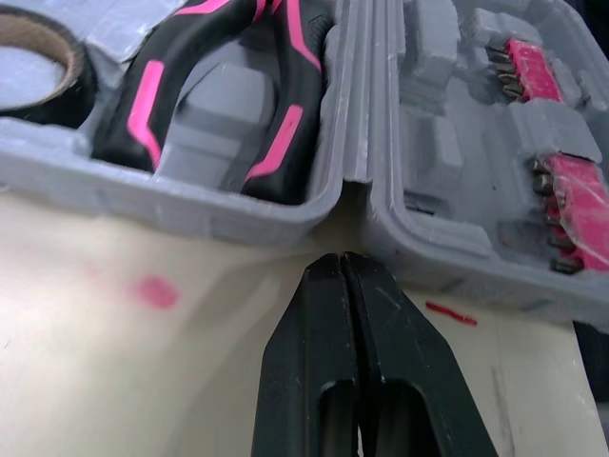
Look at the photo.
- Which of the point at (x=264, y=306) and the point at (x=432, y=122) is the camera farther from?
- The point at (x=432, y=122).
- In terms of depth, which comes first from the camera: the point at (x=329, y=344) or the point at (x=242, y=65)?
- The point at (x=329, y=344).
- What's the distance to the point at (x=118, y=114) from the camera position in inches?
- 3.3 inches.
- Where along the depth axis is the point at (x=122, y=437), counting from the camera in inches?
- 2.8 inches.
